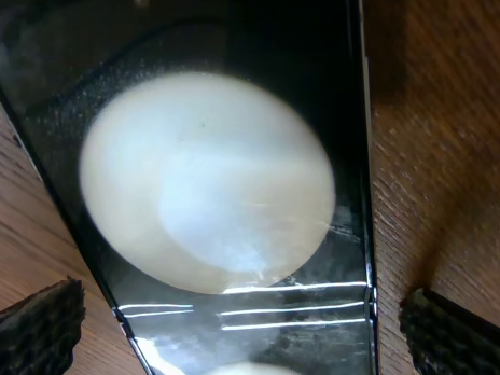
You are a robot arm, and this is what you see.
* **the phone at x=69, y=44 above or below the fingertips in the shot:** Above.
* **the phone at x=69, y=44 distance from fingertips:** 7.5cm.
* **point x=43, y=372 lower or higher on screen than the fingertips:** Lower.
